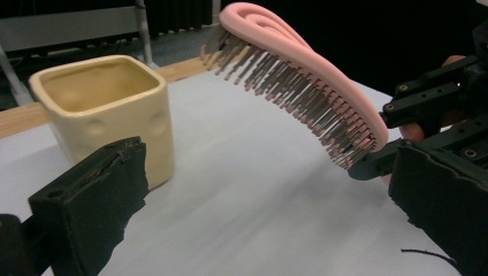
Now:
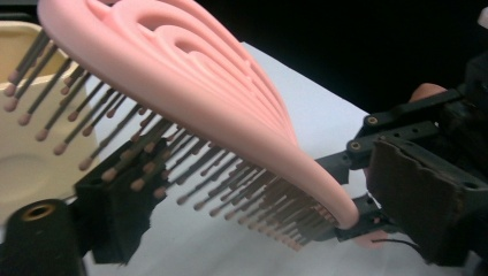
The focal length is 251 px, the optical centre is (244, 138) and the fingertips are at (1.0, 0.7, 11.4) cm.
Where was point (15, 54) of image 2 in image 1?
[113, 80]
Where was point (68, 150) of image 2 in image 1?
[159, 146]
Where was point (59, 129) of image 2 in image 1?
[153, 131]
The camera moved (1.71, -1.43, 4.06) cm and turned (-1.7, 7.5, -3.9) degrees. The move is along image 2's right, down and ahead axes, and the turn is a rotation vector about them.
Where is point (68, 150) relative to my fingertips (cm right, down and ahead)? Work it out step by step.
In image 1: (159, 146)
Lens distortion: small
With the camera's turn undone = (159, 146) rotated by (1.7, -7.5, 3.9) degrees = (120, 132)
Parallax in x = 120 - 68 = 52 px
Pixels from centre = 120 - 244 = -124 px
Depth = (focal length · move right - pixels from centre · move ahead) / parallax = (251 · 1.71 - (-124) · 4.06) / 52 = (429.21 - (-503.44)) / 52 = 932.65 / 52 = 17.9 cm
Right of the camera ≈ -12.7 cm
Down from the camera ≈ 0.8 cm
Offset = (right, down, depth) - fingertips = (-12.7, 0.8, 17.9) - (1.0, 0.7, 11.4) = (-13.7, 0.1, 6.5) cm
Between the fingers? no
